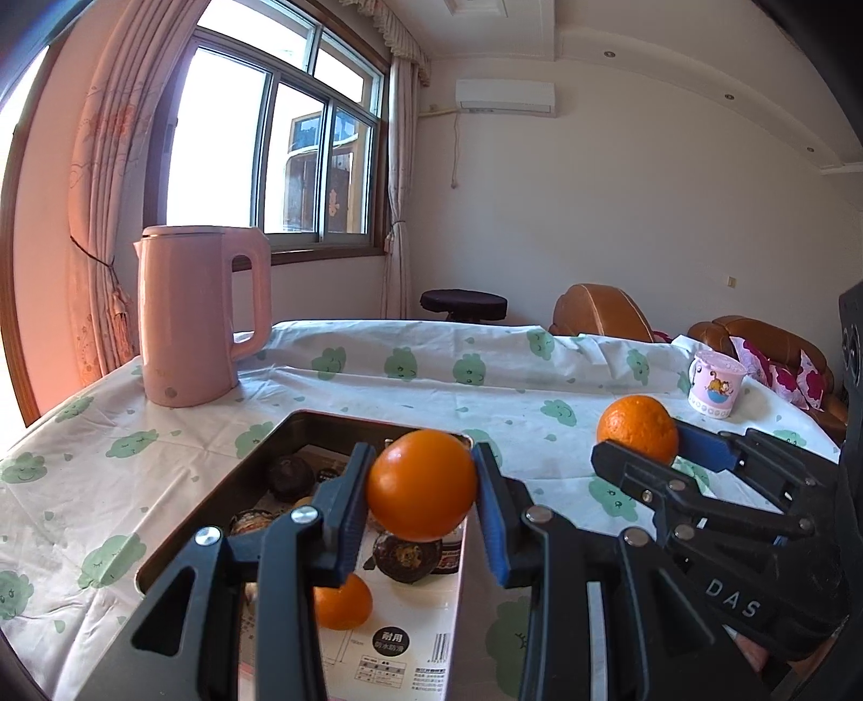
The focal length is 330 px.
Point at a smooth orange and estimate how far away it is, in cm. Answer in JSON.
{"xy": [422, 491], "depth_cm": 9.2}
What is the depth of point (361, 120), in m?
1.75
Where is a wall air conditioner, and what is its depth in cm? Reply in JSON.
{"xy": [505, 97], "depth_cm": 181.7}
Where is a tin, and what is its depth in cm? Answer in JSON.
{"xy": [227, 486], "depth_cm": 17.0}
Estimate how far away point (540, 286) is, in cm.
236.0
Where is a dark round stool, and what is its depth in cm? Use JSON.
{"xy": [464, 305], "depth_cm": 204.5}
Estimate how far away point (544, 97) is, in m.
1.72
